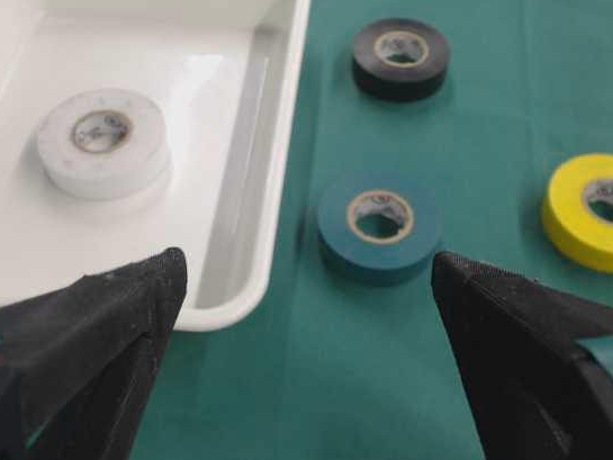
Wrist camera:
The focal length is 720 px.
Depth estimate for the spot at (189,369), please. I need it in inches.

Around 14.6in.

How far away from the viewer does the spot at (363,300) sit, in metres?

Around 0.398m.

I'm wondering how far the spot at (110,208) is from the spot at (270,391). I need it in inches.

Around 6.0in.

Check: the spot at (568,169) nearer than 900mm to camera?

Yes.

